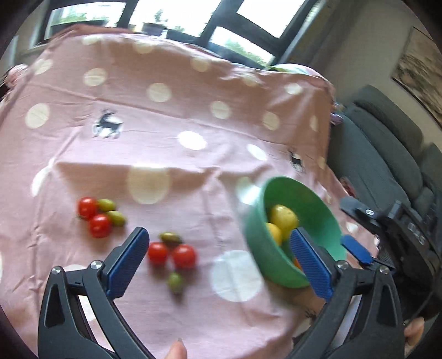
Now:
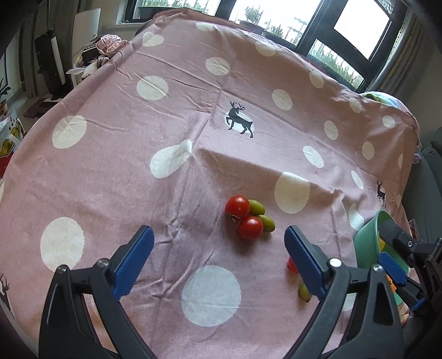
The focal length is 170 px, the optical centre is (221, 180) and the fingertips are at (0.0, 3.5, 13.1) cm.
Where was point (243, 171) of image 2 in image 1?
[94, 173]
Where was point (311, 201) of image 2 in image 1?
[175, 186]
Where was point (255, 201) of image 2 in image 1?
[105, 199]
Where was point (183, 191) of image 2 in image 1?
[43, 202]
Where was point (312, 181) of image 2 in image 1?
[175, 165]
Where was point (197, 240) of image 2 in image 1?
[58, 242]
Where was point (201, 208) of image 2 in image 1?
[58, 215]
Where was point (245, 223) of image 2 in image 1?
[92, 222]
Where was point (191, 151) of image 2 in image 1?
[51, 167]
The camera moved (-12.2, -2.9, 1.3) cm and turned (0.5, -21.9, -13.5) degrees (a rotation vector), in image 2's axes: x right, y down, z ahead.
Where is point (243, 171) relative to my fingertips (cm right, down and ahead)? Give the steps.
Match in image 1: (94, 173)
Lens distortion: too large to triangulate
Depth by eye ≈ 23.2 cm
Right of the camera = (x - centre x) · depth / focal length = (243 - 221) · 23.2 / 170 = 3.0 cm
Down from the camera = (y - centre y) · depth / focal length = (171 - 180) · 23.2 / 170 = -1.2 cm
Offset = (right, down, depth) - fingertips = (3.0, -1.2, 23.2) - (0.0, 3.5, 13.1) = (3.0, -4.7, 10.1) cm
Is that point where the fingertips would close? no
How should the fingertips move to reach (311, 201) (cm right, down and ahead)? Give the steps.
Match in image 1: (175, 186)
Lens distortion: too large to triangulate
Depth by eye ≈ 25.1 cm
Right of the camera ≈ 14.9 cm
Down from the camera ≈ 3.4 cm
Offset = (right, down, depth) - fingertips = (14.9, 3.4, 25.1) - (0.0, 3.5, 13.1) = (14.9, -0.1, 12.0) cm
Is that point where the fingertips would close? no
